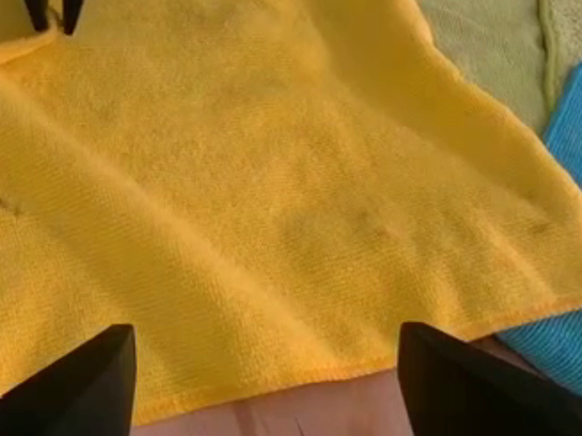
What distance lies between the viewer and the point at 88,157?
23.5 cm

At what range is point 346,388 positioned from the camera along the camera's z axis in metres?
0.232

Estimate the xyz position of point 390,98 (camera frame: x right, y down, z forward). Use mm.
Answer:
(49, -60, 305)

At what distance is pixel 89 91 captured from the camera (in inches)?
10.03

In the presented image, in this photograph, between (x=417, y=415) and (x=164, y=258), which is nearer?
(x=417, y=415)

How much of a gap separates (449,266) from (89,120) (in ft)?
0.547

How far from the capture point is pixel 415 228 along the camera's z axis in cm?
26.2

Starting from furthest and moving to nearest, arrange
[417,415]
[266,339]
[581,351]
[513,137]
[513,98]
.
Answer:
[513,98]
[513,137]
[581,351]
[266,339]
[417,415]

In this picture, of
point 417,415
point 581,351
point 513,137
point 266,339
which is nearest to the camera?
point 417,415

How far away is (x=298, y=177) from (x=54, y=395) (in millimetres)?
201

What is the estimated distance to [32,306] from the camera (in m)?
0.202

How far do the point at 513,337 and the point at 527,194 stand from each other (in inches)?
2.66

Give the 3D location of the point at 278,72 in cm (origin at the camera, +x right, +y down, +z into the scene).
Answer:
(-0.7, -7.3, 29.5)

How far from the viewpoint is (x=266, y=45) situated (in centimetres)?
30.3

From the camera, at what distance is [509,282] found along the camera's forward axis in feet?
0.832

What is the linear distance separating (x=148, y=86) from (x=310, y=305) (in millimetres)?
126

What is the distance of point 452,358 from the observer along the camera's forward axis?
0.090m

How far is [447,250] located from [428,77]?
0.098 metres

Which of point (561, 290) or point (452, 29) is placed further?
point (452, 29)

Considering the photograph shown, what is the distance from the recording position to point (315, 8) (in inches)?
12.84

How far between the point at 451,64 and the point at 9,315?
24.3 centimetres

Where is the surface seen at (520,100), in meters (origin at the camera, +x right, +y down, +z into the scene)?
(0.128, -0.066, 0.349)

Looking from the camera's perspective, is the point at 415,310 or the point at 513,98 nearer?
the point at 415,310
